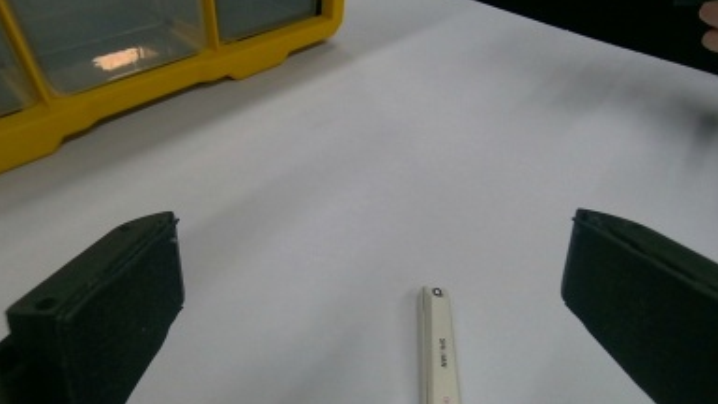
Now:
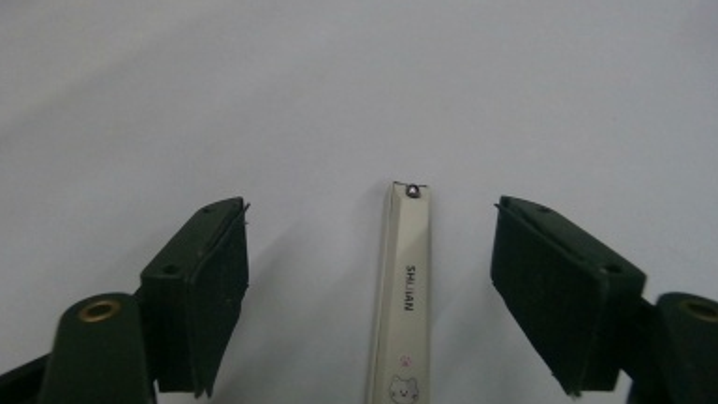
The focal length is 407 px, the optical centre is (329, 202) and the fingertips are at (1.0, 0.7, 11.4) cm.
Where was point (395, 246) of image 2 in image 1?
[429, 330]
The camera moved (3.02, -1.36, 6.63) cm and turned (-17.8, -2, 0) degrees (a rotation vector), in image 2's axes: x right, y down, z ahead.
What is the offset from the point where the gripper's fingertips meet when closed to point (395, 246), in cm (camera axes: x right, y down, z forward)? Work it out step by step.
In image 1: (429, 330)
Lens distortion: small
Without the rotation = (429, 330) rotated by (17.8, 2, 0) degrees = (439, 200)
Parallax in y = 200 - 246 = -46 px
Pixels from centre = 200 - 202 = -2 px
Depth = (focal length * move down - pixels from centre * move ahead) / parallax = (407 * (-1.36) - (-2) * 6.63) / (-46) = (-553.52 - (-13.26)) / (-46) = -540.26 / (-46) = 11.7 cm
Right of the camera = (x - centre x) * depth / focal length = (395 - 329) * 11.7 / 407 = 1.9 cm
Down from the camera = (y - centre y) * depth / focal length = (246 - 202) * 11.7 / 407 = 1.3 cm
From the fingertips = (right, down, depth) - fingertips = (1.9, 1.3, 11.7) - (1.0, 0.7, 11.4) = (0.9, 0.6, 0.3) cm
Between the fingers? yes
